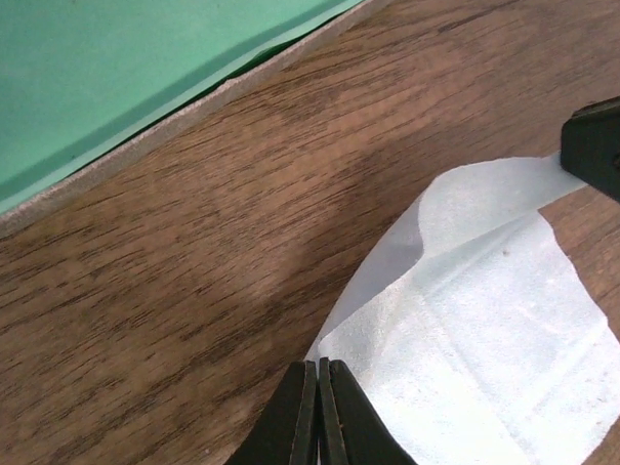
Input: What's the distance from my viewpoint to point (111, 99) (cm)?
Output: Approx. 11.4 cm
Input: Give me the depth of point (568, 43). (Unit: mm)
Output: Approx. 170 mm
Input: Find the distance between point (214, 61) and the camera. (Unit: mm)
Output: Approx. 124 mm
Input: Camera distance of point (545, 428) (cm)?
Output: Approx. 14.4 cm
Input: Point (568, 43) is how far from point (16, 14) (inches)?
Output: Approx. 7.9 in
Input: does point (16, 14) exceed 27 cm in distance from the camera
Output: No
